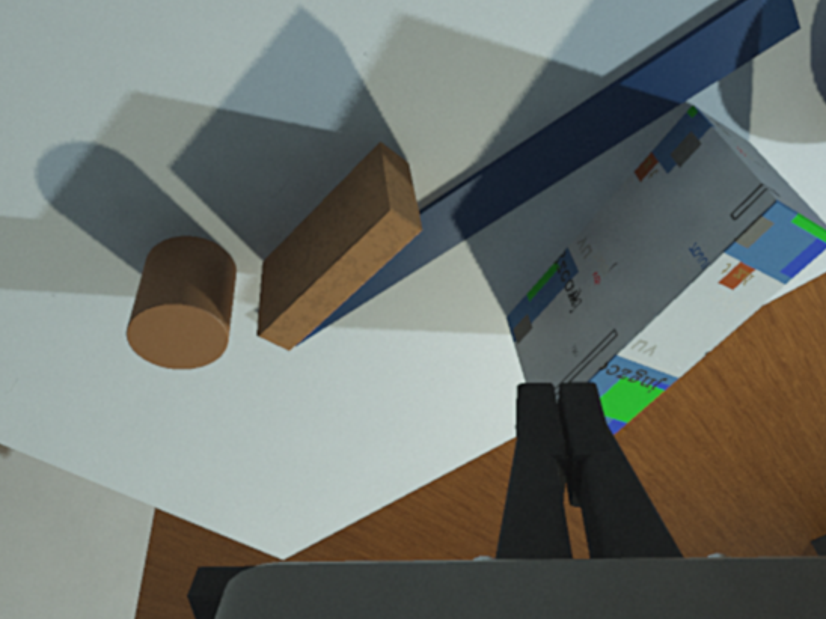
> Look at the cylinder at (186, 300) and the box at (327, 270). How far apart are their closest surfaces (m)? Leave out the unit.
0.012
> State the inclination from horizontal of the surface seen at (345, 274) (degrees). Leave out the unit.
0
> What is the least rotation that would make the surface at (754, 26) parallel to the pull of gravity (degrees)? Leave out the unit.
90
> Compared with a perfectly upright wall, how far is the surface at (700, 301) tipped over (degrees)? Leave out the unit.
90
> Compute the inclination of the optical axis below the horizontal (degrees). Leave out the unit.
46
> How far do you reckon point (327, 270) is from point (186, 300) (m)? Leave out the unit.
0.062
